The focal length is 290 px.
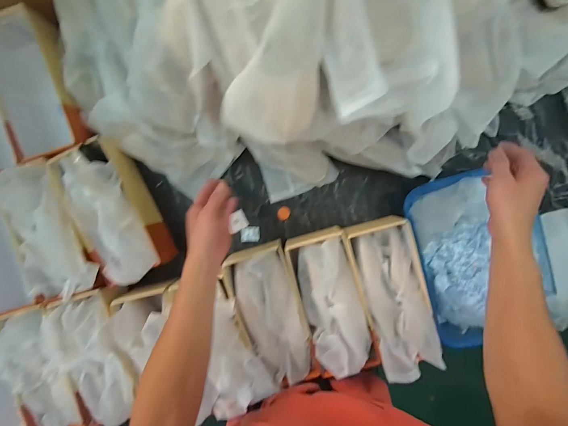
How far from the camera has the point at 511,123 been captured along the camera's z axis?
0.62m

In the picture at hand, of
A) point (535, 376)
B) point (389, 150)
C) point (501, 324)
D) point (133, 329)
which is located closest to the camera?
point (535, 376)

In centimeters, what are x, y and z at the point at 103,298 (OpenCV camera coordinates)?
(-36.8, 17.5, 58.9)

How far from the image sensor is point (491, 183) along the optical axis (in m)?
0.42

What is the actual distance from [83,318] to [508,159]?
81.5 cm

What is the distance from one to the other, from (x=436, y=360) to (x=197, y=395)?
0.43 m

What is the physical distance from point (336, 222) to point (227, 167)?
26.9cm

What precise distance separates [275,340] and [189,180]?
0.38 m

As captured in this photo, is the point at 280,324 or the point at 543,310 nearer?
the point at 543,310

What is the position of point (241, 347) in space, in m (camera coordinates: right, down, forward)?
(-0.086, 0.269, 0.579)

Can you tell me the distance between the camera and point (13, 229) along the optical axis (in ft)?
1.99

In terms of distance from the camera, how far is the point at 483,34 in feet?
1.40

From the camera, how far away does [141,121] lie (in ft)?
1.83

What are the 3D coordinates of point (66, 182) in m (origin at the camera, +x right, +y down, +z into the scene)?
(-0.402, -0.056, 0.536)

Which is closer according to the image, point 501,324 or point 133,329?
point 501,324

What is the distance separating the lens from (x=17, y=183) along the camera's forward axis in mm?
554

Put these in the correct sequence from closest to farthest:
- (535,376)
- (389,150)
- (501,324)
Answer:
(535,376)
(501,324)
(389,150)

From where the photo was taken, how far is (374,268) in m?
0.57

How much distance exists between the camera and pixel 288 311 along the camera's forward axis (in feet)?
1.88

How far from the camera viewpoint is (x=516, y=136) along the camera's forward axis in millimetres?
623

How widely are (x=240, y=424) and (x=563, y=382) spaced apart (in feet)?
1.51

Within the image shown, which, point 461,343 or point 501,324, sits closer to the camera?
point 501,324

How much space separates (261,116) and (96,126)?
1.383ft
